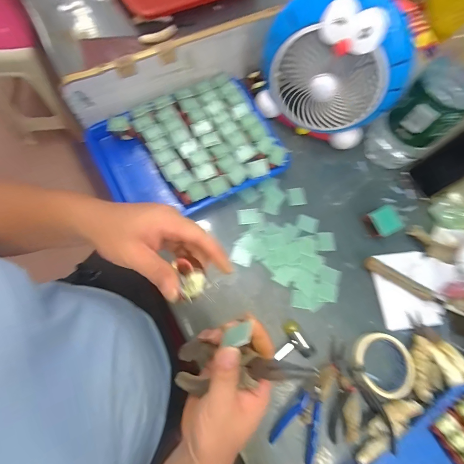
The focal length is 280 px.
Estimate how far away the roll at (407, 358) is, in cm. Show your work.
Opposite edges: (384, 333), (384, 399)
True size ≈ 10.7 cm
Size in pixels = 399 - 333 = 66 px
Depth = focal length · true size / size in pixels = 280 · 10.7 / 66 = 45.4 cm
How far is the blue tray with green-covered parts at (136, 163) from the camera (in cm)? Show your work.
Opposite edges: (106, 187), (261, 115)
True size ≈ 32.8 cm
Size in pixels = √((261 - 106)² + (187 - 115)²) = 171 px
Depth = focal length · true size / size in pixels = 280 · 32.8 / 171 = 53.7 cm
